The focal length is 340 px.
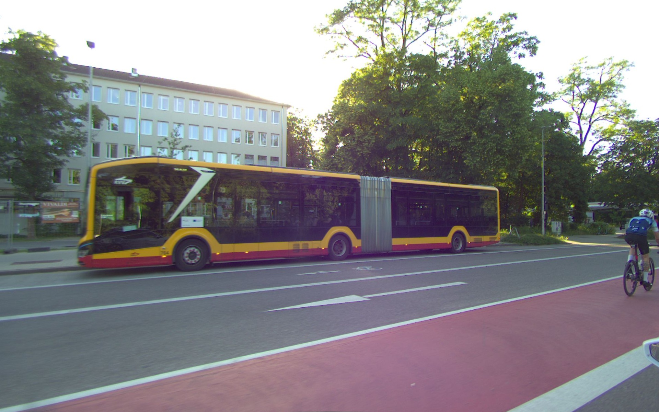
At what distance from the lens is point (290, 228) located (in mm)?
11566

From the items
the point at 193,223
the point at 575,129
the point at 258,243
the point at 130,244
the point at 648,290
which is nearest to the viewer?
the point at 648,290

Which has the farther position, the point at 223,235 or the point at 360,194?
the point at 360,194

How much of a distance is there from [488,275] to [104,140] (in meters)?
45.5

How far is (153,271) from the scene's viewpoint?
31.0 feet

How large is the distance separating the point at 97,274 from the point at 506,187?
133 feet

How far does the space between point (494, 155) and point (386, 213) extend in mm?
11499

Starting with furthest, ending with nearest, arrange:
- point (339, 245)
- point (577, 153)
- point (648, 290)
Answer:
point (577, 153) → point (339, 245) → point (648, 290)

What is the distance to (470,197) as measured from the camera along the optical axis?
16840 millimetres

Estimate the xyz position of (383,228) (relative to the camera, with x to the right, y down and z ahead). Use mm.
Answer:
(2141, 795, 13941)

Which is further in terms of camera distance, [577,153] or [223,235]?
[577,153]

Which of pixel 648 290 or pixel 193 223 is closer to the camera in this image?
pixel 648 290

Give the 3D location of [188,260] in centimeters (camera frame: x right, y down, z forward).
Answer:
(-423, 147, 994)

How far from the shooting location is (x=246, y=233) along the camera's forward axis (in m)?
10.8

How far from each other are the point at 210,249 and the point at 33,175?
26321 mm

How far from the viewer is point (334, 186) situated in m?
12.6

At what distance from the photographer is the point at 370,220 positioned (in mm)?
13600

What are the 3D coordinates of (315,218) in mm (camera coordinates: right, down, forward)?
(-611, 365, 12629)

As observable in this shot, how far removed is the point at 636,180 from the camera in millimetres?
30829

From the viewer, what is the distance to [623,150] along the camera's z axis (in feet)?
106

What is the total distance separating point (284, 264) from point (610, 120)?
1972 inches

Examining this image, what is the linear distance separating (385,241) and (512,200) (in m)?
33.1

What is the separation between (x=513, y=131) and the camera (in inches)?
823
